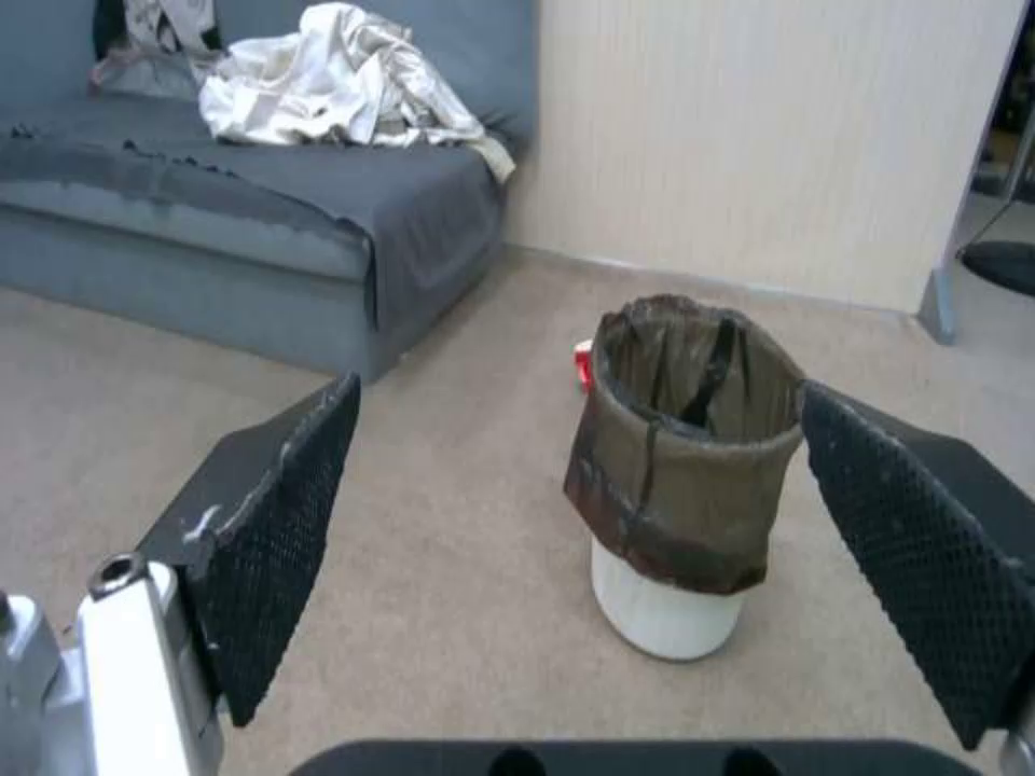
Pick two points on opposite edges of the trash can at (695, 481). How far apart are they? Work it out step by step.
True span ≈ 22.6 cm
Opposite edges: (571, 456), (779, 498)
Span in pixels = √((779 − 571)² + (498 − 456)²) = 212 px
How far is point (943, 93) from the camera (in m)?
1.268
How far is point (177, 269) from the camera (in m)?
1.087
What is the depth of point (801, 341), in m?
1.300
